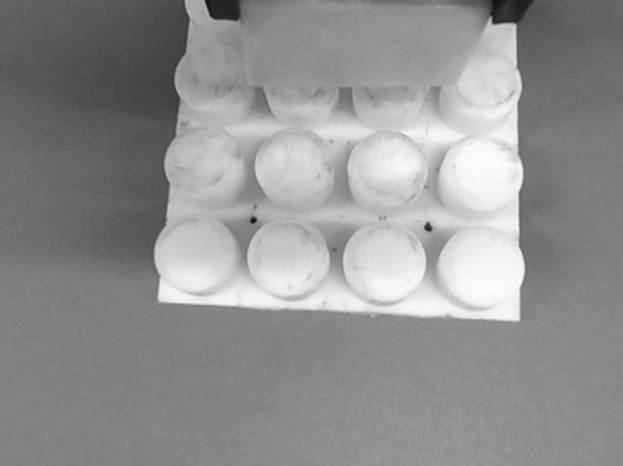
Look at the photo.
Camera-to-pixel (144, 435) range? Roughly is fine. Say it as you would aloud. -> twenty-two centimetres
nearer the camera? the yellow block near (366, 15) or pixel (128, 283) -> the yellow block near (366, 15)
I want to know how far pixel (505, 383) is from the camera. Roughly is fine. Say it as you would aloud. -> twenty-one centimetres
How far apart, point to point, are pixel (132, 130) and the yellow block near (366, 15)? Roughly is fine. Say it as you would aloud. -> thirteen centimetres
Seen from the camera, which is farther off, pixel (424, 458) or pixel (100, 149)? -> pixel (100, 149)
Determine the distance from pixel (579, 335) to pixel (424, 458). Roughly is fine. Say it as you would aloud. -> seven centimetres
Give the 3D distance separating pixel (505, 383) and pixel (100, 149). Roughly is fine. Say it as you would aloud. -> seventeen centimetres
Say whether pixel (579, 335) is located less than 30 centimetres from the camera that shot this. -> yes
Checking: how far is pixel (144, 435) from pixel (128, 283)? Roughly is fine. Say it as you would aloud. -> five centimetres
